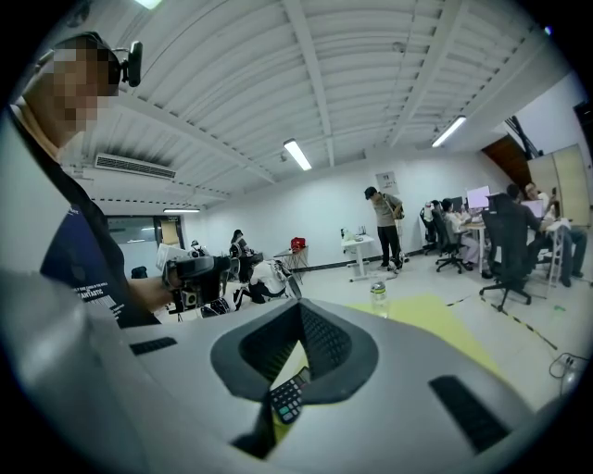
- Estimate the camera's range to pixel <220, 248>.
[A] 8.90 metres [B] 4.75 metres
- [B] 4.75 metres
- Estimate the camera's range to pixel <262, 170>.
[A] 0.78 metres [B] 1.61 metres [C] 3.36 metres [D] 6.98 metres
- [C] 3.36 metres
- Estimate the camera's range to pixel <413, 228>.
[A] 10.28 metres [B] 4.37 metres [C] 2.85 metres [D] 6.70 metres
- [C] 2.85 metres
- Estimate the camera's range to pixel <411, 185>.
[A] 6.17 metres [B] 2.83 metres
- [B] 2.83 metres
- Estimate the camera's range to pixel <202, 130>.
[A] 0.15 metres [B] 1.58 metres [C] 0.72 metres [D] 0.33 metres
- [B] 1.58 metres
